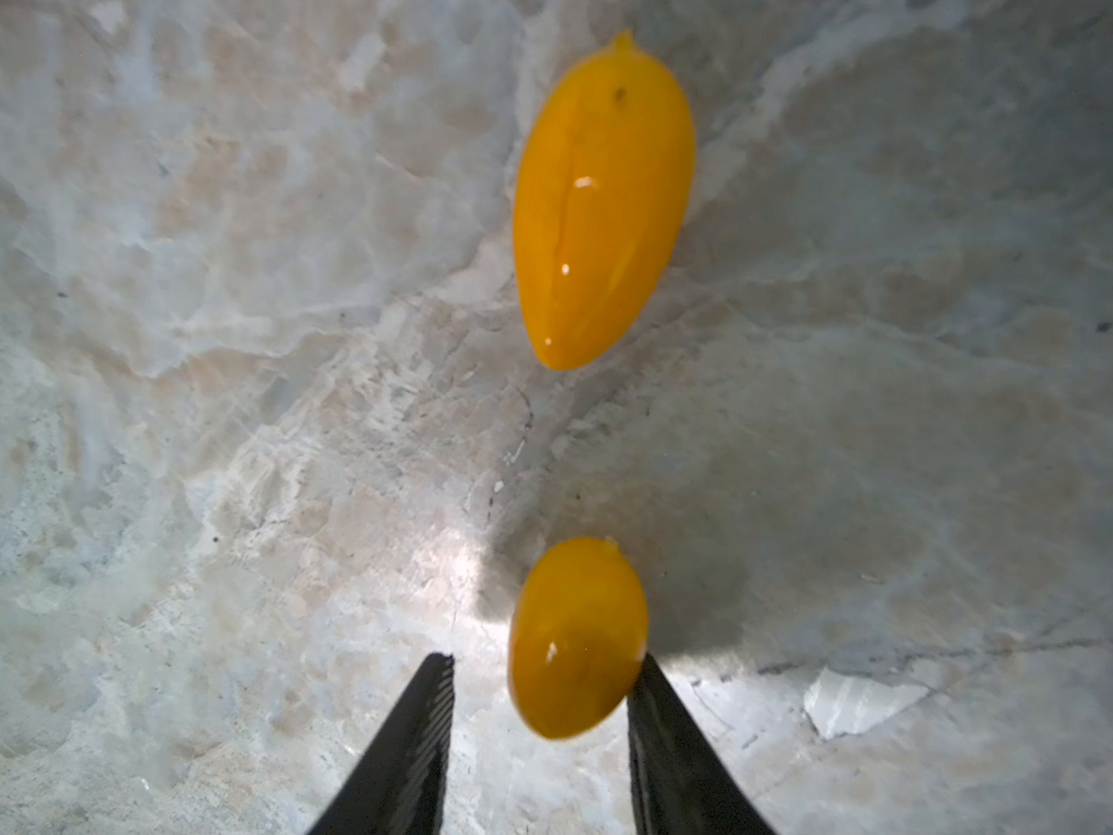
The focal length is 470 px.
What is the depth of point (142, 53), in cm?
9.0
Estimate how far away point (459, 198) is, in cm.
8.4
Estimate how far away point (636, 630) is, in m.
0.08
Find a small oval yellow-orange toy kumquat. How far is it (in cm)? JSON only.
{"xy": [579, 621], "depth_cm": 7.9}
